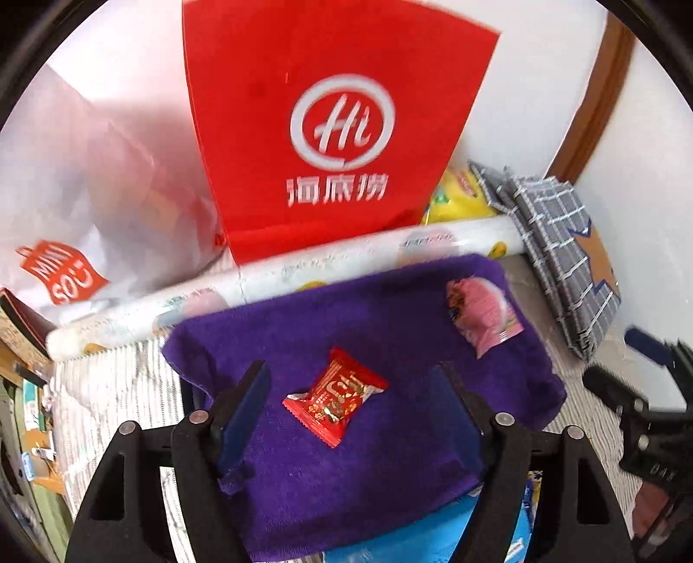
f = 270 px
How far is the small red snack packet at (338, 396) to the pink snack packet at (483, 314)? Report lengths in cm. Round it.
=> 15 cm
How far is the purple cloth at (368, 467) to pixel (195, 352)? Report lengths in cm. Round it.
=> 18 cm
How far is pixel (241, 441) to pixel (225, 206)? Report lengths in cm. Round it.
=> 20 cm
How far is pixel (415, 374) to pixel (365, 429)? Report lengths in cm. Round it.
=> 7 cm
